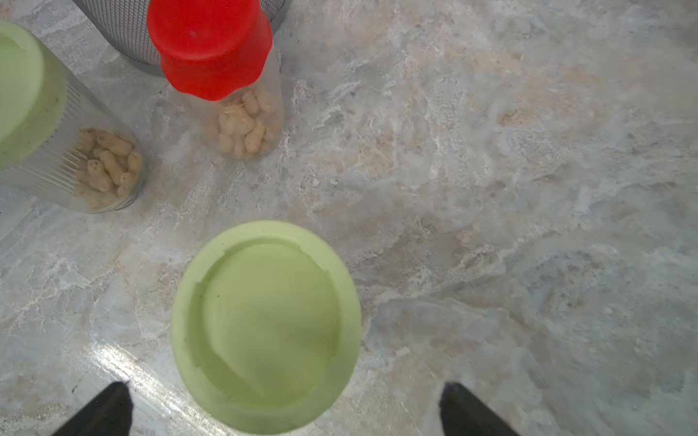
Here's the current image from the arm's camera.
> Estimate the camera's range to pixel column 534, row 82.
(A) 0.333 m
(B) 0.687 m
A
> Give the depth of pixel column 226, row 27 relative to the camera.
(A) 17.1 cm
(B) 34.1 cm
A
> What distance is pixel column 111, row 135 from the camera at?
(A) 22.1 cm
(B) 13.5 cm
A
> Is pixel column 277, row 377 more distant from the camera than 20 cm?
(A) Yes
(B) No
B
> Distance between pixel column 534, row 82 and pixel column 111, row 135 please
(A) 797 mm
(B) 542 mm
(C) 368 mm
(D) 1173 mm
C
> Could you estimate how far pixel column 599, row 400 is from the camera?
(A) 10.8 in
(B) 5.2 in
A
